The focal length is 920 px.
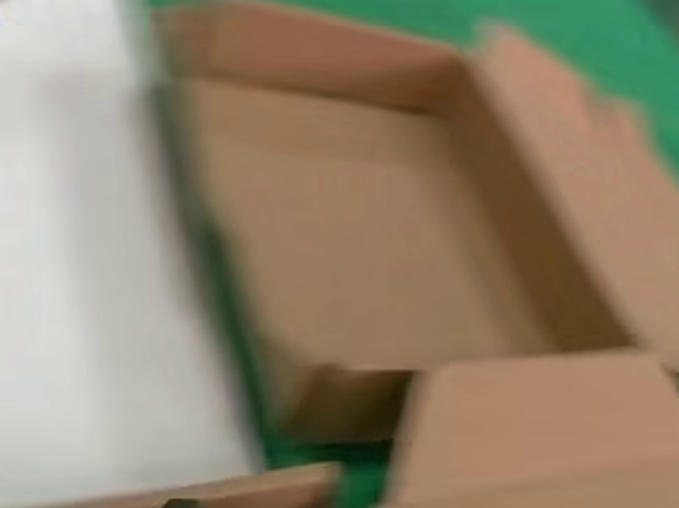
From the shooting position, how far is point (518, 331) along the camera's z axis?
1.643 ft

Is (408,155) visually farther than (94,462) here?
Yes

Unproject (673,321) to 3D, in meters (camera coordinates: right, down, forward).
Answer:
(0.188, 0.039, 0.506)

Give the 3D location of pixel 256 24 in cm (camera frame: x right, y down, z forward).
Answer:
(-4.6, -12.9, 51.2)

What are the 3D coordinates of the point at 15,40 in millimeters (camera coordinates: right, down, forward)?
(-170, -113, 497)

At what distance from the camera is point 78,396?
0.38 metres

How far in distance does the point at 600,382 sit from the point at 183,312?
0.18 metres

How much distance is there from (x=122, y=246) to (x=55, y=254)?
30mm

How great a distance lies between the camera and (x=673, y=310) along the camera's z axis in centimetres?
52.0

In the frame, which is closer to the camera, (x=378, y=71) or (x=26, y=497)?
(x=26, y=497)

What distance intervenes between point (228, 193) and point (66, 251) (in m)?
0.09

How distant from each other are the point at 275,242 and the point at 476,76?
0.628ft

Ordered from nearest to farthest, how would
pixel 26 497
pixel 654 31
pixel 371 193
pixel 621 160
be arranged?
pixel 26 497 → pixel 371 193 → pixel 621 160 → pixel 654 31

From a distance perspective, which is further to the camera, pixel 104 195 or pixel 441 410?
pixel 104 195

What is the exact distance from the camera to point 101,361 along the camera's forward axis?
1.276ft

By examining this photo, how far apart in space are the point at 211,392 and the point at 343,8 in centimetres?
36.2

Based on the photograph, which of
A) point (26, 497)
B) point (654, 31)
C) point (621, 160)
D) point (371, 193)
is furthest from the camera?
point (654, 31)

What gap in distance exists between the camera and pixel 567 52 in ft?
2.57

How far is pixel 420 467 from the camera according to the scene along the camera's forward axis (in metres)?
0.34

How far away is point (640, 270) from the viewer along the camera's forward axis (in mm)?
533

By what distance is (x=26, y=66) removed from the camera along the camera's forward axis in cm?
48.9

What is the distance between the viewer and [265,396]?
396mm

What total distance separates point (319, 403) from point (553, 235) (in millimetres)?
200
